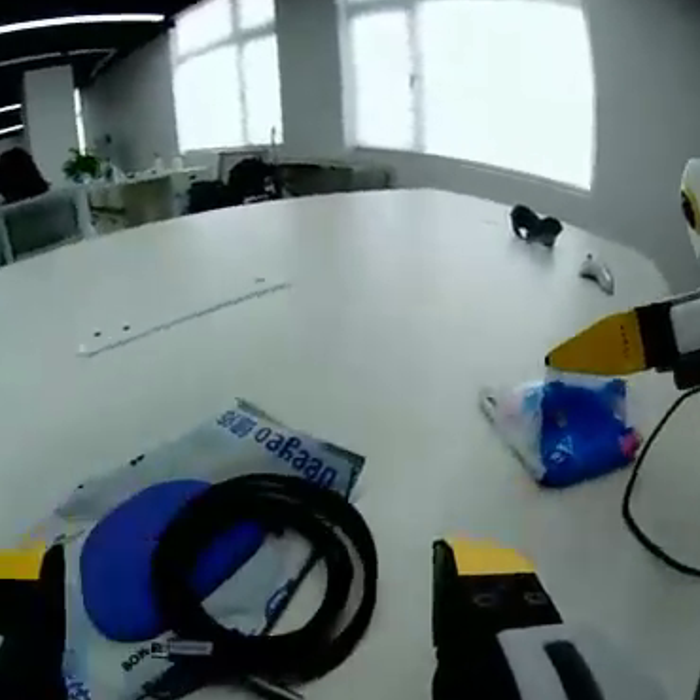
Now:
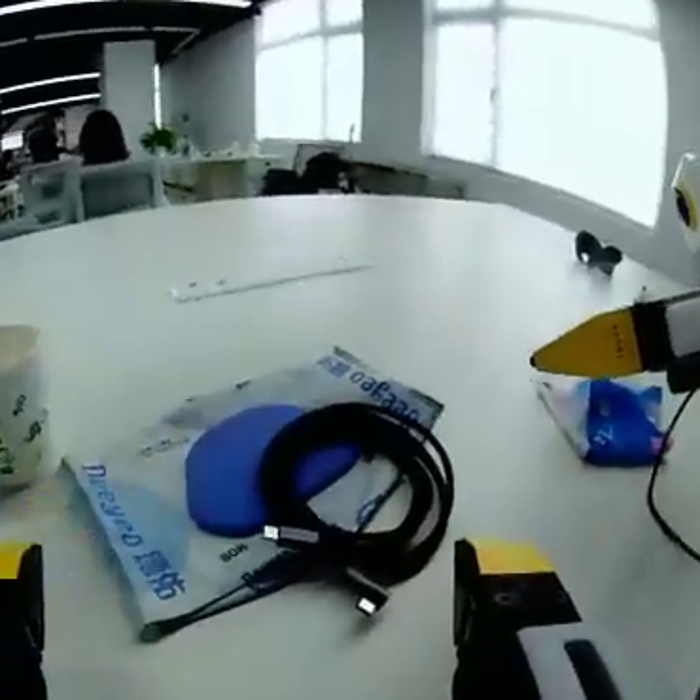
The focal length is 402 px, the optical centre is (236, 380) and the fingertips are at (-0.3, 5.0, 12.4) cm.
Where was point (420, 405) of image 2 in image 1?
[337, 461]
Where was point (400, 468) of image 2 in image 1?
[313, 543]
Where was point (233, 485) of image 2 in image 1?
[130, 583]
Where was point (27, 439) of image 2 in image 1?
out of view
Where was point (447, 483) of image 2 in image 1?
[368, 556]
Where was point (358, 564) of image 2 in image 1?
[262, 671]
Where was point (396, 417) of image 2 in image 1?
[306, 482]
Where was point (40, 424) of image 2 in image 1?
out of view
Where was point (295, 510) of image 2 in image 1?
[190, 614]
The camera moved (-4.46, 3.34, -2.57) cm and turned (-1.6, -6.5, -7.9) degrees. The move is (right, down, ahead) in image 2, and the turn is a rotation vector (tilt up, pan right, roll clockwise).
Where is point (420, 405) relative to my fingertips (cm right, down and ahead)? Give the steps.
Same point in image 1: (337, 461)
Lens distortion: large, but it mostly cancels out here
Without the rotation = (337, 461) rotated by (1.6, 6.5, 7.9) degrees = (374, 469)
Shift in y = 469 − 405 = 64 px
Pixels from centre = 469 − 380 = 89 px
Depth = (focal length × move down − pixels from centre × move ahead) / shift = (402 × 3.34 − 89 × (-2.57)) / 64 = (1342.68 − (-228.73)) / 64 = 1571.41 / 64 = 24.6 cm
Right of the camera ≈ 12.1 cm
Down from the camera ≈ 1.7 cm
From the fingertips = (right, down, depth) − fingertips = (12.1, 1.7, 24.6) − (-0.3, 5.0, 12.4) = (12.4, -3.3, 12.2) cm
Between the fingers? no
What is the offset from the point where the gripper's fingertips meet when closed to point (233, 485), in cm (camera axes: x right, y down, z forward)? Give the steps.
Same point in image 1: (130, 583)
Lens distortion: too large to triangulate
Depth ≈ 20.7 cm
Right of the camera = (x − centre x) × depth / focal length = (233 − 236) × 20.7 / 402 = -0.2 cm
Down from the camera = (y − centre y) × depth / focal length = (485 − 380) × 20.7 / 402 = 5.4 cm
From the fingertips = (right, down, depth) − fingertips = (-0.2, 5.4, 20.7) − (-0.3, 5.0, 12.4) = (0.1, 0.4, 8.3) cm
Between the fingers? no
